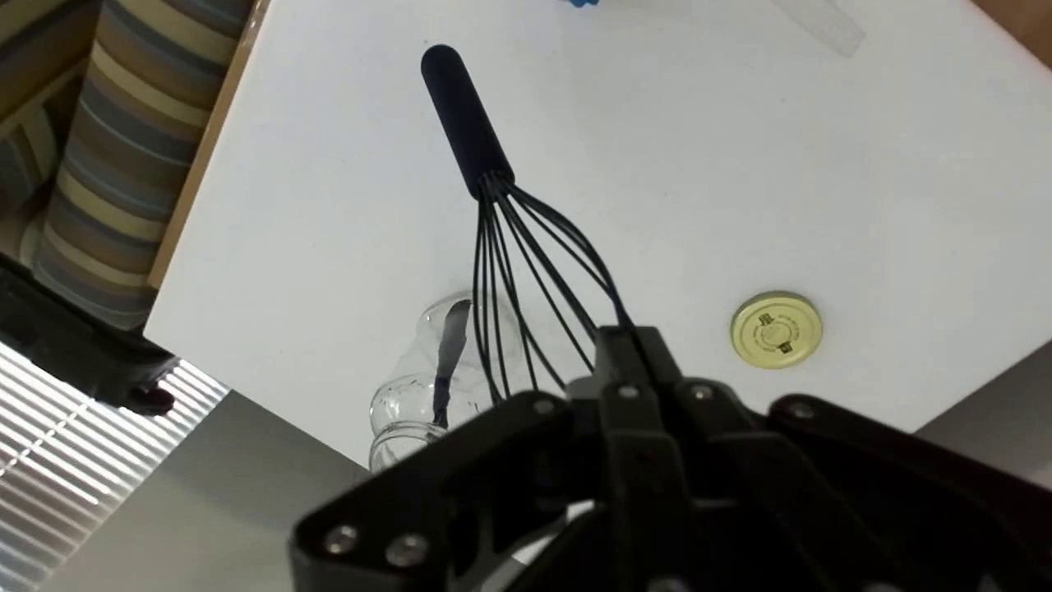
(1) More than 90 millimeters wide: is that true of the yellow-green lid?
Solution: no
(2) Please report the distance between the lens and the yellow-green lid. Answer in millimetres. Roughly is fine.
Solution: 473 millimeters
